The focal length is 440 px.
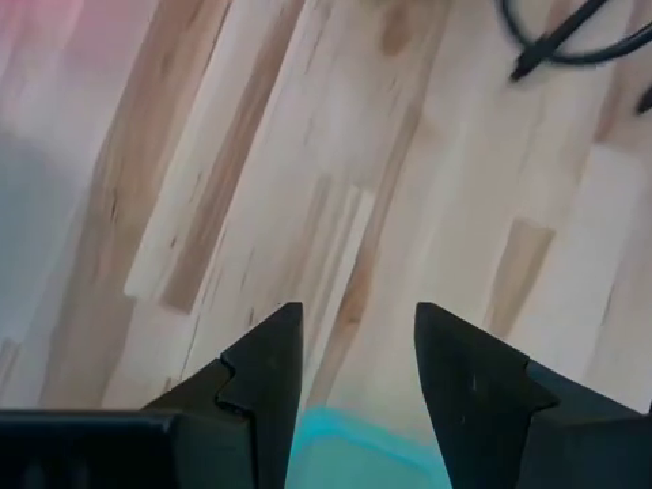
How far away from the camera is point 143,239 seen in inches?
11.12

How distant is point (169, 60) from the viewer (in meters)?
0.29

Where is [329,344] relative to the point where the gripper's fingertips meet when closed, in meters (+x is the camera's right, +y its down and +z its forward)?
(-0.008, 0.046, 0.181)

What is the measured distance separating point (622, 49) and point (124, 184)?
36.1 centimetres

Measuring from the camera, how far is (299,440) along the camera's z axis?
11.23 inches

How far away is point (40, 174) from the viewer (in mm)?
278

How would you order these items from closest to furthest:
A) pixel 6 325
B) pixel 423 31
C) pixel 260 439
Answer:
pixel 260 439
pixel 6 325
pixel 423 31

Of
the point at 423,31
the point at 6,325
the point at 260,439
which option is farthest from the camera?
the point at 423,31

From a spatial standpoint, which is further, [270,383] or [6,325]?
[6,325]

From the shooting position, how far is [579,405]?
0.196 ft

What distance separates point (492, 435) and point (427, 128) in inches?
10.25

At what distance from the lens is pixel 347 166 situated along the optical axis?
296mm

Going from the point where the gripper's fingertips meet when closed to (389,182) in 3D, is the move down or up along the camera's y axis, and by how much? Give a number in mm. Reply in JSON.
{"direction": "up", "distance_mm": 62}

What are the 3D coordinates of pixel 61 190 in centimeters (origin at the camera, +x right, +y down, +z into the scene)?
(-16.8, -3.4, 27.9)

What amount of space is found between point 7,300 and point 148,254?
9.1cm

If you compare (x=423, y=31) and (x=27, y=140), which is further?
(x=423, y=31)

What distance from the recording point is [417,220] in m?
0.30

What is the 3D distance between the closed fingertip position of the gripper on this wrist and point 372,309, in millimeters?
188

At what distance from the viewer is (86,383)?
0.28 meters

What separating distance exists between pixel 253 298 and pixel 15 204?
0.16 meters

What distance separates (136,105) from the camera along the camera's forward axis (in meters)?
0.28

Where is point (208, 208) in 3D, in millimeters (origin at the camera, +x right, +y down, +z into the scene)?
(-76, -23, 287)

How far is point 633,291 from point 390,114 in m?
0.21

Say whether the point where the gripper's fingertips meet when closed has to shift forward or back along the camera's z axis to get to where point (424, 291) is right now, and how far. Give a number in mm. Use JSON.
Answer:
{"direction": "forward", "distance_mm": 189}

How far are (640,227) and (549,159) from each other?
8.3cm

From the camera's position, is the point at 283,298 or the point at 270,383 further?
the point at 283,298

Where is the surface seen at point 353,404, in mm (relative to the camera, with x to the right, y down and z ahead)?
(19, 106, 291)
